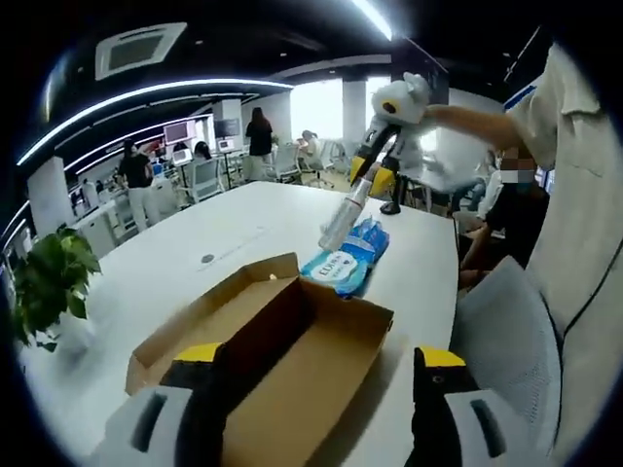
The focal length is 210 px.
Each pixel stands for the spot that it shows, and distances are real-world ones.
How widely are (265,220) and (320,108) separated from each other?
15.217 ft

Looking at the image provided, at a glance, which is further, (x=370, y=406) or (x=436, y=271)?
(x=436, y=271)

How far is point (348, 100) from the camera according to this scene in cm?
362.2

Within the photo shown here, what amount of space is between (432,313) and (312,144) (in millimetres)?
3305

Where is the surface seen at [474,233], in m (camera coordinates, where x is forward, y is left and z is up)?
(0.945, -0.888, 0.117)

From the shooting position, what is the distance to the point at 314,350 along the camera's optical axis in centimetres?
29.4

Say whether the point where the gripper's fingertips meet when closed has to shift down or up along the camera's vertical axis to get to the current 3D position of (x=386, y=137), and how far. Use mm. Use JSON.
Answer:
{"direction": "up", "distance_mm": 230}

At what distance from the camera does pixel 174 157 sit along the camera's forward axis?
233.2 cm

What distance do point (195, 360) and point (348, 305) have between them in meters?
0.231

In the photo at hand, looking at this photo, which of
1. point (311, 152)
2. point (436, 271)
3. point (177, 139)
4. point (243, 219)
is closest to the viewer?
point (436, 271)

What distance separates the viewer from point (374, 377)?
25.3cm

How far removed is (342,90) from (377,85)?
820 mm

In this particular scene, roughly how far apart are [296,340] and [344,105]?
4.880 m

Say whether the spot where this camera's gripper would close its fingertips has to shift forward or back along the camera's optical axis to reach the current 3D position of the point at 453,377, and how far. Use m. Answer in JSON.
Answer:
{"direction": "back", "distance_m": 0.057}

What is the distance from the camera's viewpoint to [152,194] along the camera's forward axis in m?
1.866

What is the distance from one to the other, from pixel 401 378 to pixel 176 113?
22.845 feet

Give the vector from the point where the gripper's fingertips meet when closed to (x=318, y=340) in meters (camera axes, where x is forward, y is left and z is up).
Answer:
(0.187, 0.002, -0.090)

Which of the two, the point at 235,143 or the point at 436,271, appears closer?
the point at 436,271

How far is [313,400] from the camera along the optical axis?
0.225 metres

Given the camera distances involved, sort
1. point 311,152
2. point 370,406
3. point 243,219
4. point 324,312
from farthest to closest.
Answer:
1. point 311,152
2. point 243,219
3. point 324,312
4. point 370,406

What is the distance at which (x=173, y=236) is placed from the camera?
633mm

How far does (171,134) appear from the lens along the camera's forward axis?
204.8 cm

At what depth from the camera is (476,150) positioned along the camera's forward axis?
254.2 cm

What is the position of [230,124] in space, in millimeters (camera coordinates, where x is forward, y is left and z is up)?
(2857, 1625, 2302)

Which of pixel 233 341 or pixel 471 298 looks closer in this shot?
pixel 233 341

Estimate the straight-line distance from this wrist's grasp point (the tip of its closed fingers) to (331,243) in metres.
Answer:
0.183

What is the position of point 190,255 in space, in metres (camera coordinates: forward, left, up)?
(0.527, 0.394, -0.007)
